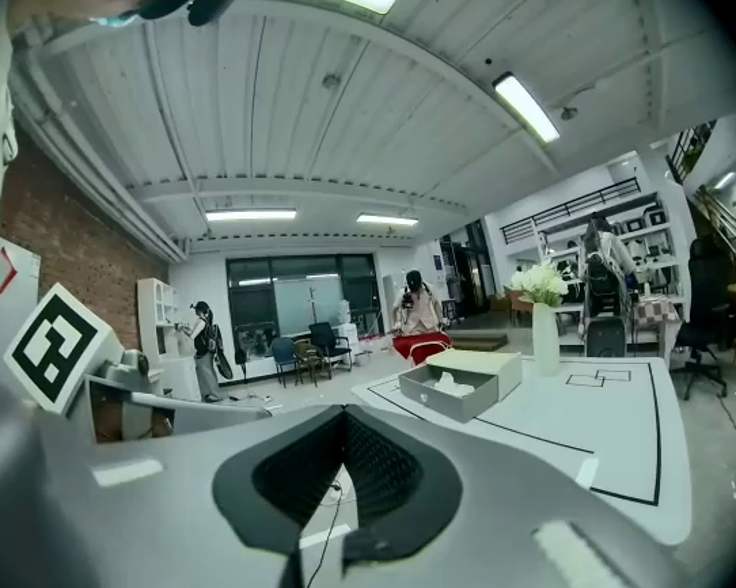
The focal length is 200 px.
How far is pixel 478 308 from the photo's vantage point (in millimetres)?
4877

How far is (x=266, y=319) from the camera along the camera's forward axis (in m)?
3.769

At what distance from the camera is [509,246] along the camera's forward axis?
14.950 ft

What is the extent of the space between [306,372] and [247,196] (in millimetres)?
3024

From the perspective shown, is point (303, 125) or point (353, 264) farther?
point (353, 264)

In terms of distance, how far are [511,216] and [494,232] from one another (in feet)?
1.950

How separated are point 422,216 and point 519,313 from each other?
119.96 inches

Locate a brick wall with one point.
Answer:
(49, 227)

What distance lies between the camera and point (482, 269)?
4966 mm

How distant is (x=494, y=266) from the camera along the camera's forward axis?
15.126 ft

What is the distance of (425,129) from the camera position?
1820 mm

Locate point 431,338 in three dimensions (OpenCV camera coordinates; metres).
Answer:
(0.625, 0.435, 1.963)

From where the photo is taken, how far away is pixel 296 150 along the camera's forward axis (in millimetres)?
1818

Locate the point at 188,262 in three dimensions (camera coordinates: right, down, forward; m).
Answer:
(-3.353, -0.640, 3.008)

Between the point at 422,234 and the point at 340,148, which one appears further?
the point at 422,234

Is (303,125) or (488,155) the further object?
(488,155)

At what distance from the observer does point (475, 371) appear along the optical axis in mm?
440

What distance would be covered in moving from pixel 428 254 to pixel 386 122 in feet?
12.486
